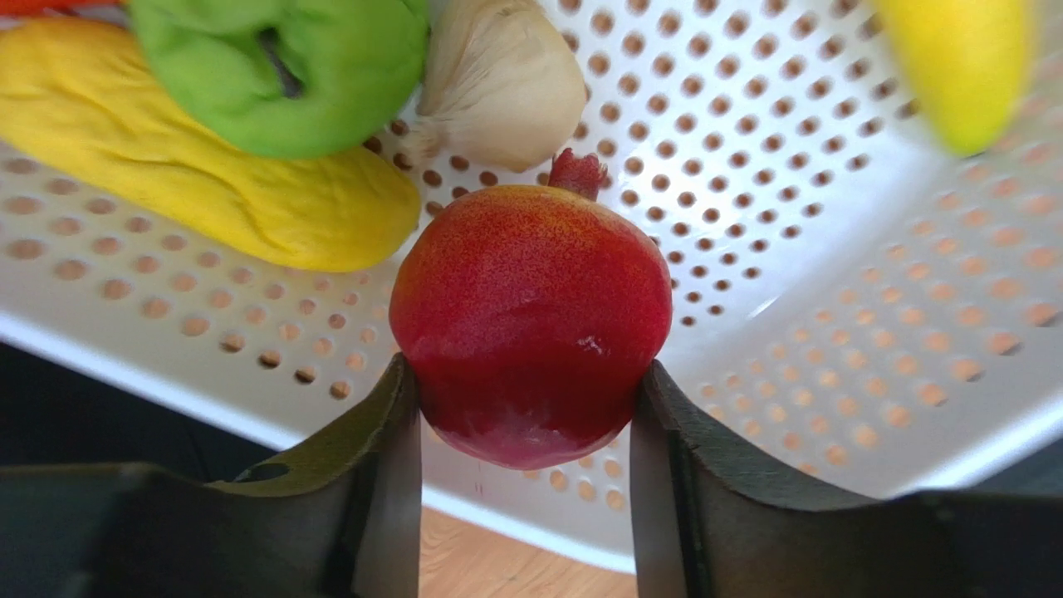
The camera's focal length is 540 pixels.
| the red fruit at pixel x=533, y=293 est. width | 6.3 centimeters. |
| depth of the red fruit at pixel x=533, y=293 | 11.1 centimeters. |
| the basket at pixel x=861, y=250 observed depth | 20.0 centimeters. |
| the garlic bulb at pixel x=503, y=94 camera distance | 14.0 centimeters. |
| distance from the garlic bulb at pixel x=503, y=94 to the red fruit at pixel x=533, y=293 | 6.0 centimeters. |
